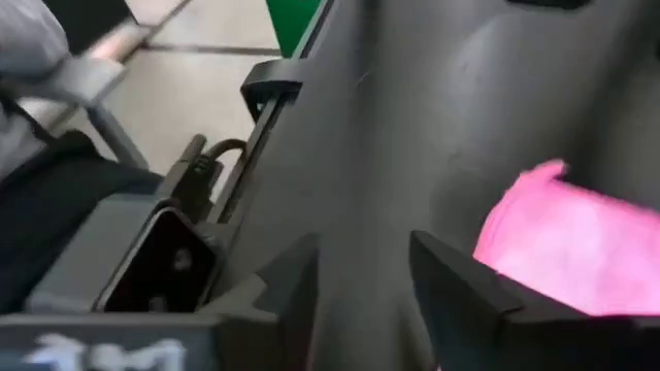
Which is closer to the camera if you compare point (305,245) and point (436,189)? point (305,245)
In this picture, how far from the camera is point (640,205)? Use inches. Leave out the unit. 5.6
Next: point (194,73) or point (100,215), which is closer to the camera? point (100,215)
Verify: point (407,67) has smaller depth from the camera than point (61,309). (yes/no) no
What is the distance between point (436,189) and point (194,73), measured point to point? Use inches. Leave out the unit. 70.6
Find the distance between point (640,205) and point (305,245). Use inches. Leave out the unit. 5.8
